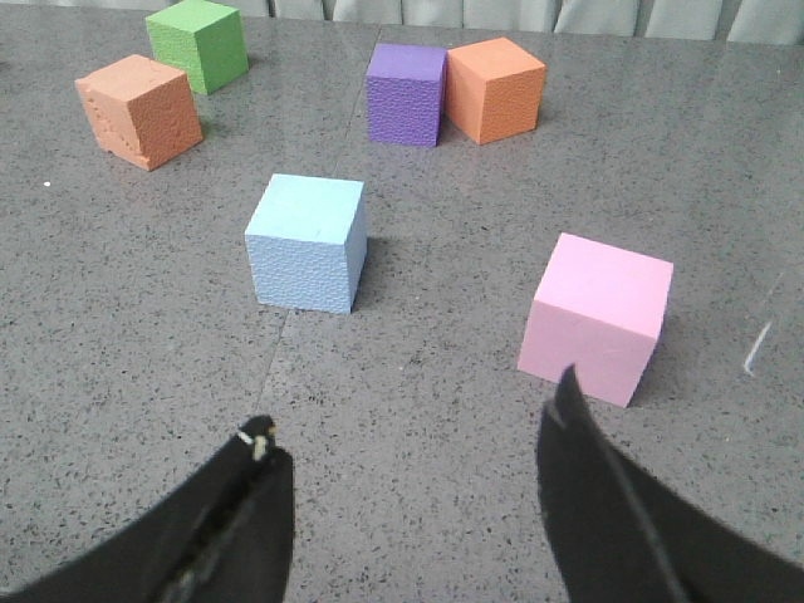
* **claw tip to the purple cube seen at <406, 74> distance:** 43 centimetres
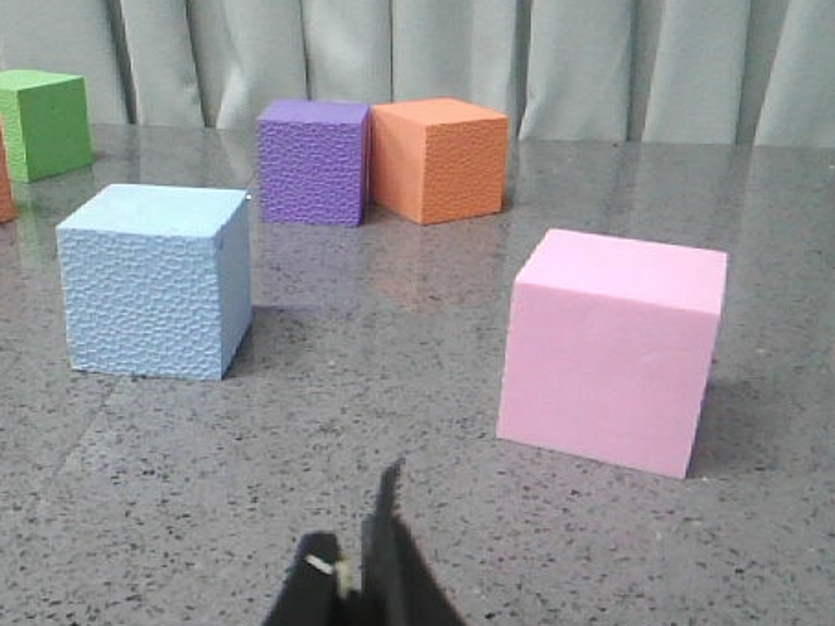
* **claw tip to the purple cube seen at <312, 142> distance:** 42 centimetres
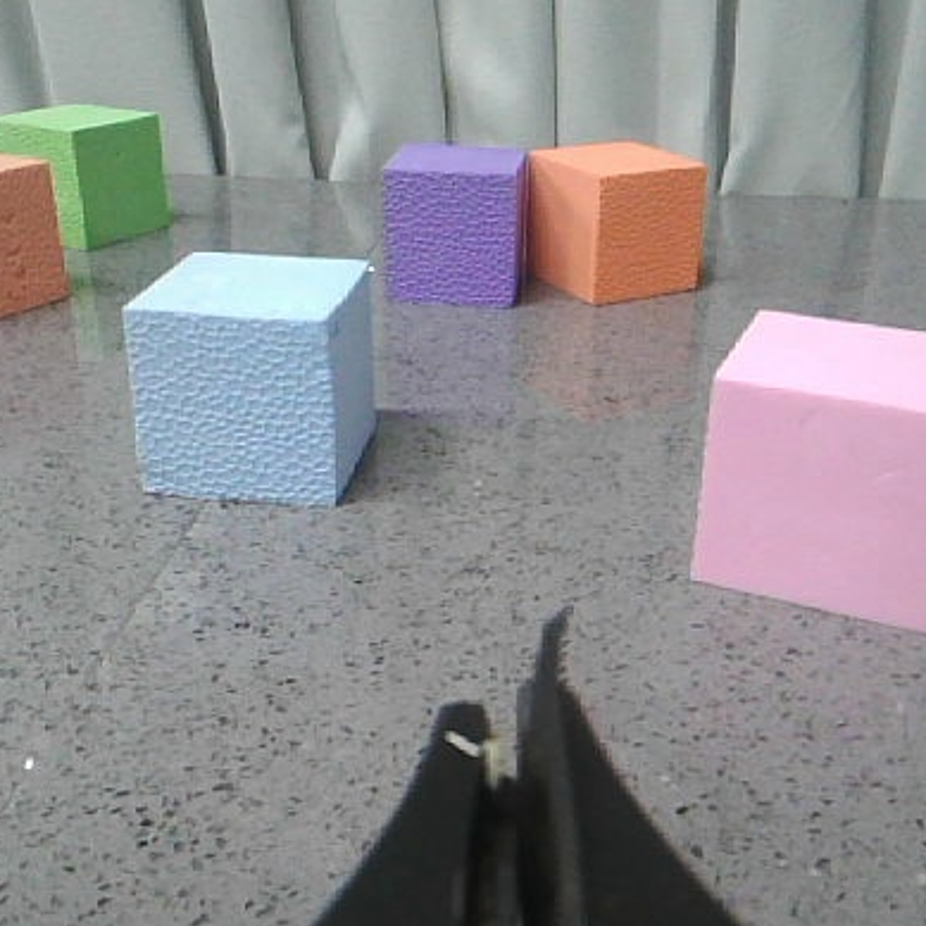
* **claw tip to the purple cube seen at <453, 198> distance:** 42 centimetres
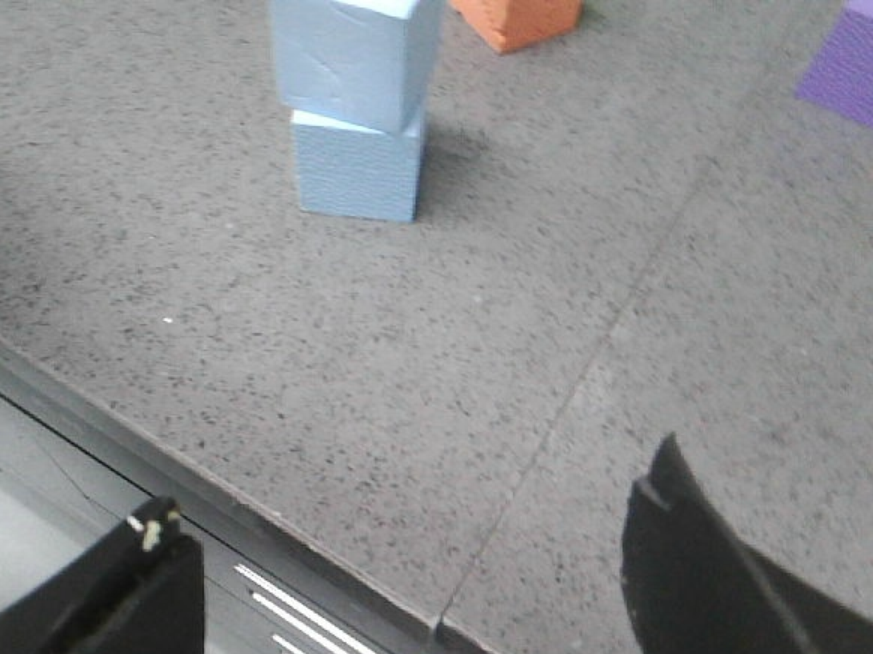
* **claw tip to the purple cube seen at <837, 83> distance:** 44 centimetres
